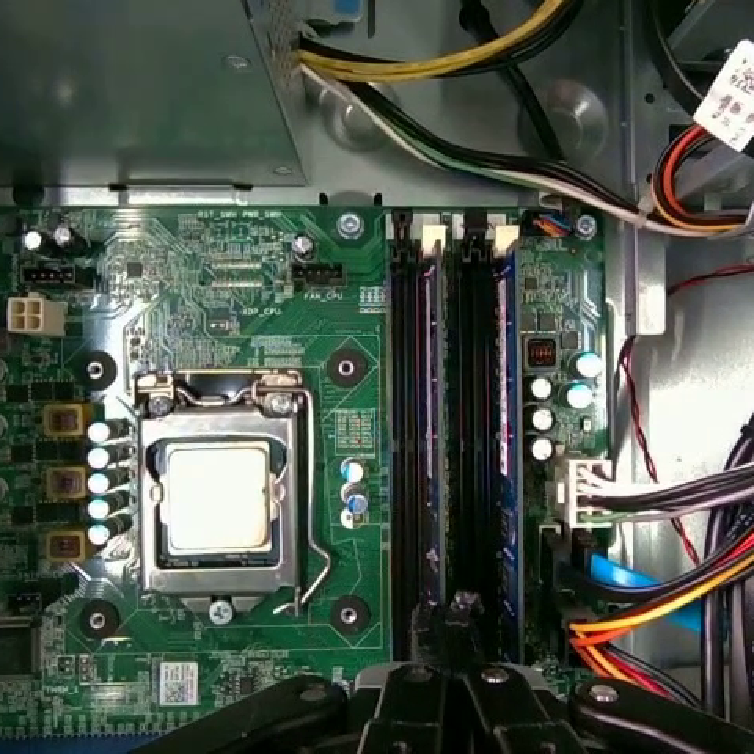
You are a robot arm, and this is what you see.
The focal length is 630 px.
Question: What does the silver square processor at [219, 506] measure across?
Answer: 3.0 centimetres.

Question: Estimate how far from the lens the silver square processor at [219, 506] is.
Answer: 18.1 centimetres.

